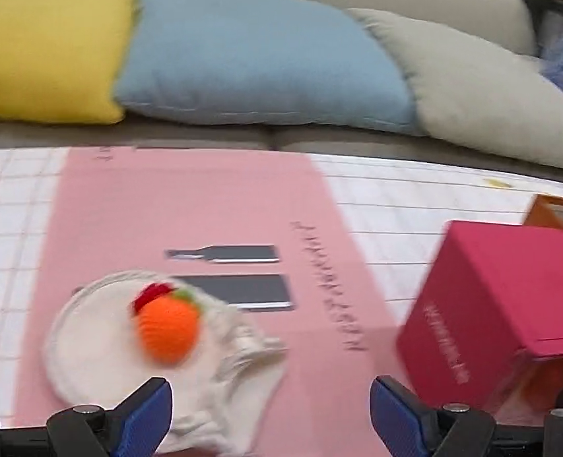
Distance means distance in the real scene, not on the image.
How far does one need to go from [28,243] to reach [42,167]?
133 mm

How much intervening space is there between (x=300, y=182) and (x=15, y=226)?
0.998ft

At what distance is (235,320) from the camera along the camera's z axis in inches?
13.35

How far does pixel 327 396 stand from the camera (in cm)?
32.3

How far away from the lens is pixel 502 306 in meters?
0.249

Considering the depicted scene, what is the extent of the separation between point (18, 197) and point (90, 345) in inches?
8.62

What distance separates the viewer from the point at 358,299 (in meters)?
0.411

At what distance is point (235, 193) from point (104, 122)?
0.676 ft

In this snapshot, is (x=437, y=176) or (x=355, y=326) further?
(x=437, y=176)

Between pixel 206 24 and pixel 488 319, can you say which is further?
pixel 206 24

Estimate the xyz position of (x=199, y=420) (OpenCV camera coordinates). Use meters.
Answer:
(-0.050, 0.115, 0.279)

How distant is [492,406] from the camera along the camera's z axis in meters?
0.253

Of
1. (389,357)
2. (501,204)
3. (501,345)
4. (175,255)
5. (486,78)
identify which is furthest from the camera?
(486,78)

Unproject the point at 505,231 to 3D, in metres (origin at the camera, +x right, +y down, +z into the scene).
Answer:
(0.154, 0.000, 0.313)

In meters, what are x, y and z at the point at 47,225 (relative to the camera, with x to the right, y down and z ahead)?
(-0.215, -0.006, 0.419)

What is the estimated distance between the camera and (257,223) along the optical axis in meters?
0.473

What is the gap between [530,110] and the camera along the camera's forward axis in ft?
2.309

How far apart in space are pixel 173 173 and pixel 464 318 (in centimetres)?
34.9

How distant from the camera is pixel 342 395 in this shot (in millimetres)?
325

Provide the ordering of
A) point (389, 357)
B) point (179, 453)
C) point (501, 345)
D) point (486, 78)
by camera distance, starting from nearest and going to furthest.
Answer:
1. point (501, 345)
2. point (179, 453)
3. point (389, 357)
4. point (486, 78)

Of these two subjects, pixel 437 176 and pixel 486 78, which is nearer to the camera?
pixel 437 176

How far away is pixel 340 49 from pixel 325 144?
153 millimetres

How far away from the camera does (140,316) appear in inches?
11.97
